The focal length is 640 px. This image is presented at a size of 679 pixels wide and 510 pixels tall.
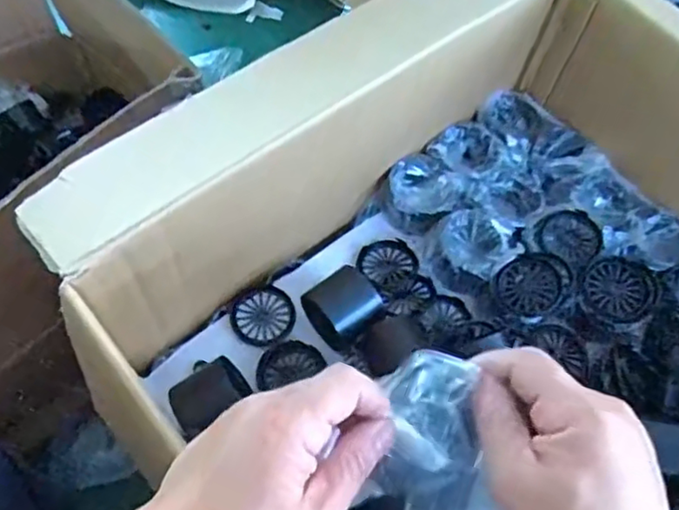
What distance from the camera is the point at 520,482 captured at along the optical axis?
0.29 metres

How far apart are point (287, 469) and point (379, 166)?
361 millimetres

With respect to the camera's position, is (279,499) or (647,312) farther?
(647,312)

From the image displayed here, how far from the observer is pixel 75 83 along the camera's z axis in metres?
1.07

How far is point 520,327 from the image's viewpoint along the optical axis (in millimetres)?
550

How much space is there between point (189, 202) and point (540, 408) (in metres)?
0.25

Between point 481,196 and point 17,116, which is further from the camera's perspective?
point 17,116

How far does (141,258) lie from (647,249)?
0.44 m

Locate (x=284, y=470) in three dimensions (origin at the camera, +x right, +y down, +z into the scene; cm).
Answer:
(-2.4, 9.5, 28.4)

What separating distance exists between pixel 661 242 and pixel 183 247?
42.9 cm

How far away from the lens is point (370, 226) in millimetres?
621

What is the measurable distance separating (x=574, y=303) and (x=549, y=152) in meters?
0.16

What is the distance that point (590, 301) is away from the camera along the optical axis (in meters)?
0.56

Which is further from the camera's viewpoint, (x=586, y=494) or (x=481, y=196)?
(x=481, y=196)

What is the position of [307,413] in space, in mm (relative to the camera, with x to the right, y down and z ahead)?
(-15, 73, 294)

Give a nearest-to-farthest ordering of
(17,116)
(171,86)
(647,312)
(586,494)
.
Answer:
(586,494)
(647,312)
(171,86)
(17,116)

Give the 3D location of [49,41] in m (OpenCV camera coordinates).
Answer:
(-0.465, -0.342, 1.027)

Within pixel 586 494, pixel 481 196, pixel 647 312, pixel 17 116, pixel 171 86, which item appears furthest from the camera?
pixel 17 116

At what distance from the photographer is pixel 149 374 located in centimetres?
53.7

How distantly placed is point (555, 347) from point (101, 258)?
386 mm

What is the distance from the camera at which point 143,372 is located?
1.760ft

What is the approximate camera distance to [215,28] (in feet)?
5.03

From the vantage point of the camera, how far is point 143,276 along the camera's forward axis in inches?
17.67
